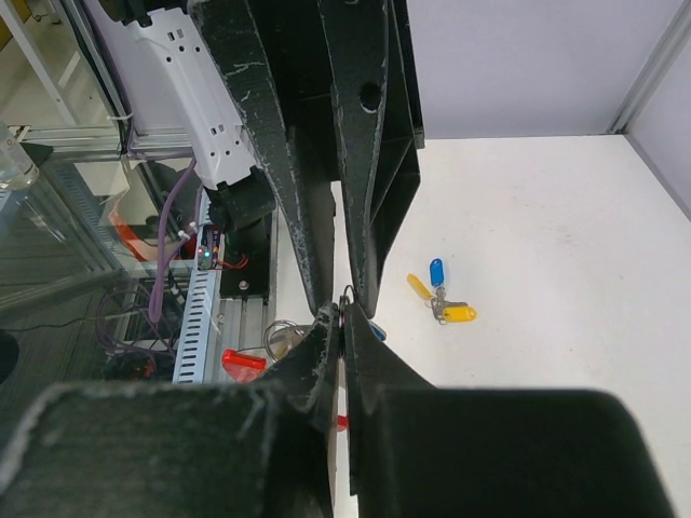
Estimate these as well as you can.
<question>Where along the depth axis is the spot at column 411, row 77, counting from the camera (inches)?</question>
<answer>6.9</answer>
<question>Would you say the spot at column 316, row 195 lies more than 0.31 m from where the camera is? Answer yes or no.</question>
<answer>No.</answer>
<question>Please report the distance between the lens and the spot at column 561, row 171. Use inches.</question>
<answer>30.8</answer>
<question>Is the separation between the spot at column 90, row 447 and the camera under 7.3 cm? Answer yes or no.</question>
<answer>Yes.</answer>
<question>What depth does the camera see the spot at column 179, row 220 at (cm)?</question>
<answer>69.8</answer>
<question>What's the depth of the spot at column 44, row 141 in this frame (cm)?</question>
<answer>80.0</answer>
